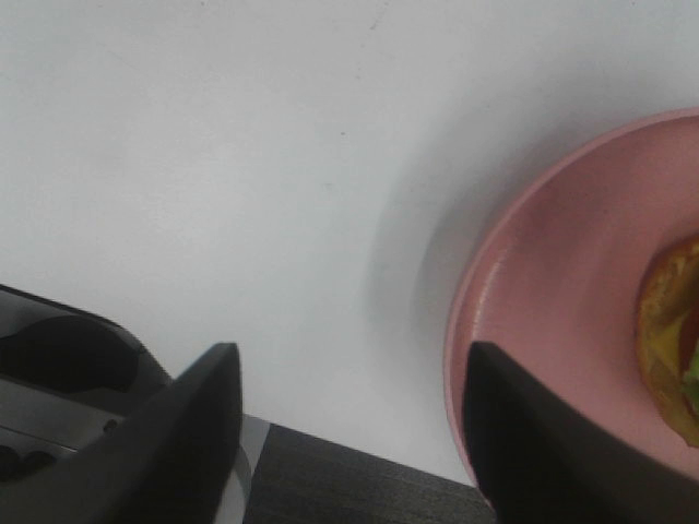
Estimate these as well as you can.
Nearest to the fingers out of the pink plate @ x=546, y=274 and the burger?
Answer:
The pink plate is the nearer one.
